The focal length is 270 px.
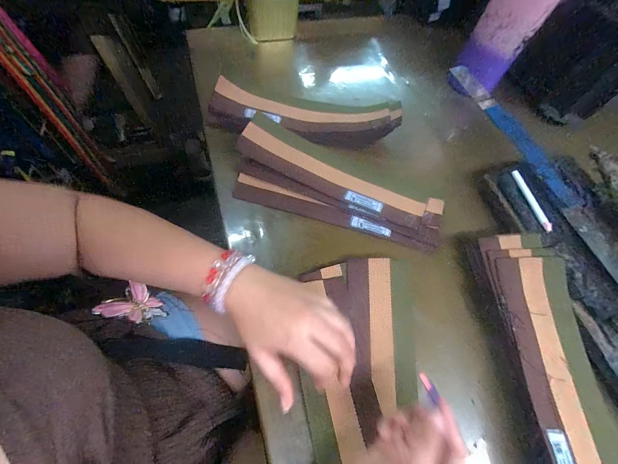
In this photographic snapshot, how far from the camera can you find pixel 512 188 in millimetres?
396

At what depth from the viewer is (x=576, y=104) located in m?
0.505

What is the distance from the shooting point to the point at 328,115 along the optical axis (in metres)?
0.457

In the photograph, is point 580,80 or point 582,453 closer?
point 582,453

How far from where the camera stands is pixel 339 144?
17.96 inches

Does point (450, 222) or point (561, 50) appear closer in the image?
point (450, 222)

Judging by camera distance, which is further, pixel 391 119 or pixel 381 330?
pixel 391 119

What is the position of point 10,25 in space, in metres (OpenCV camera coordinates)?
(-0.581, -0.402, 0.533)

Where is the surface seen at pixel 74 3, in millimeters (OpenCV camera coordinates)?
(-468, -455, 545)

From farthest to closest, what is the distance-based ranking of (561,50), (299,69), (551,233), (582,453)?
(299,69), (561,50), (551,233), (582,453)

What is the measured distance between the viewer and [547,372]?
28.8cm

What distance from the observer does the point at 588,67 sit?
0.475 meters

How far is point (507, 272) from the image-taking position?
33.5 centimetres

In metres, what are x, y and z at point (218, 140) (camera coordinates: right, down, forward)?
(-0.151, -0.152, 0.454)

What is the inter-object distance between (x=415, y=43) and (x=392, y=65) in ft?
0.264

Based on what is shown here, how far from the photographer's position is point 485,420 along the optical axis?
295 mm

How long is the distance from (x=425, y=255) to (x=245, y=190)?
27.1 centimetres

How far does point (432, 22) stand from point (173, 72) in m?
0.647

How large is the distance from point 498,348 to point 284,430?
25.3 centimetres

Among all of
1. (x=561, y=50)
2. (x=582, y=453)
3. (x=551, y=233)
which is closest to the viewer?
(x=582, y=453)

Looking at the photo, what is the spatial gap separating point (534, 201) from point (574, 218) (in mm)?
48

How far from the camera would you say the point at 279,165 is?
0.418m

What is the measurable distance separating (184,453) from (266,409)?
0.363ft
